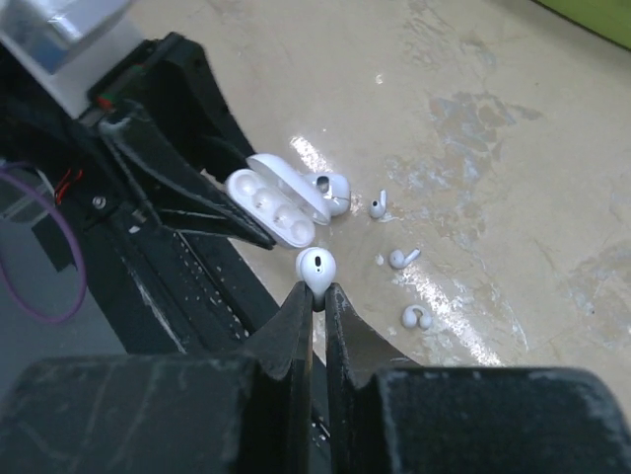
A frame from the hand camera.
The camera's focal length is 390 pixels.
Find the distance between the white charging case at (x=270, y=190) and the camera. ~24.5 cm
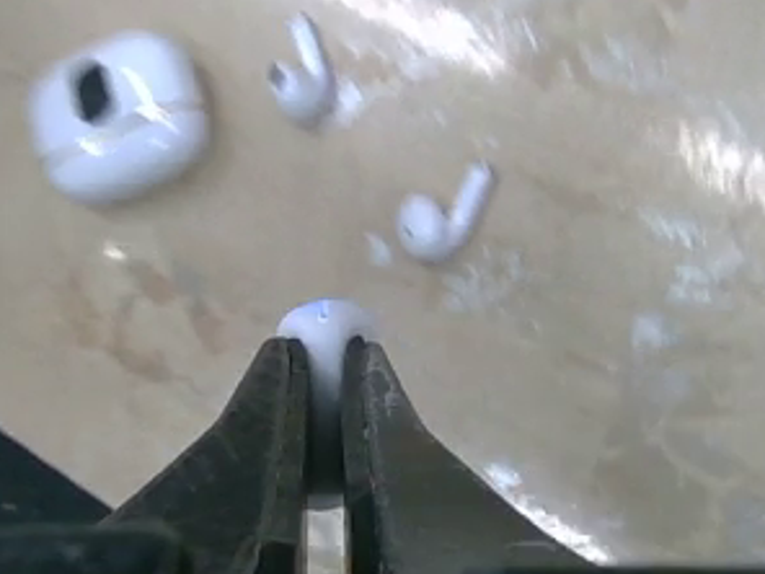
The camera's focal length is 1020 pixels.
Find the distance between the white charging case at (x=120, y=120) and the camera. ~29.2 cm
